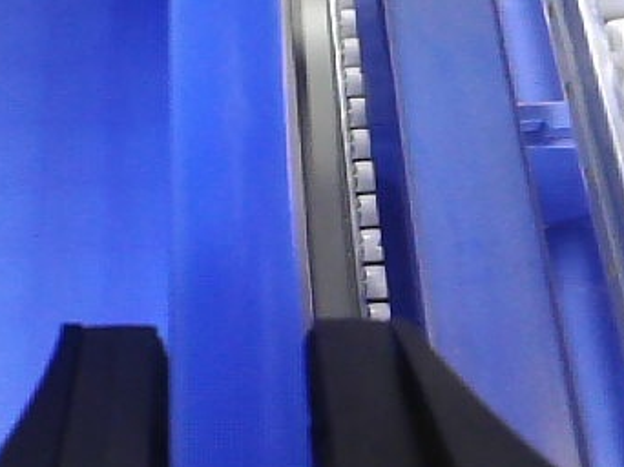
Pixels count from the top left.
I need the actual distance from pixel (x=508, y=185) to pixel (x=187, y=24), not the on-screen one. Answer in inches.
5.5
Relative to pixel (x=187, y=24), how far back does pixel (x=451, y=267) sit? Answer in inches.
4.0
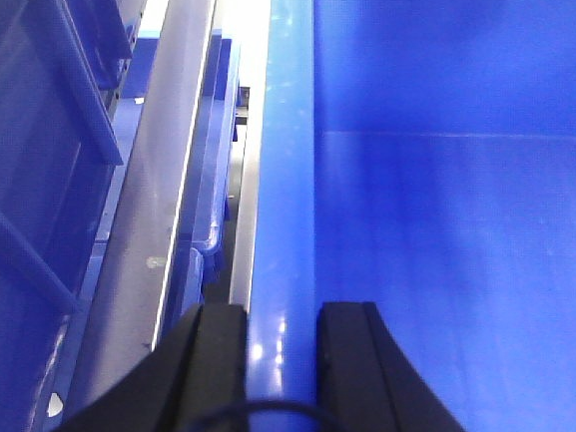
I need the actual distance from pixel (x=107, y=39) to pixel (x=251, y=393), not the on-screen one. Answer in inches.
13.4
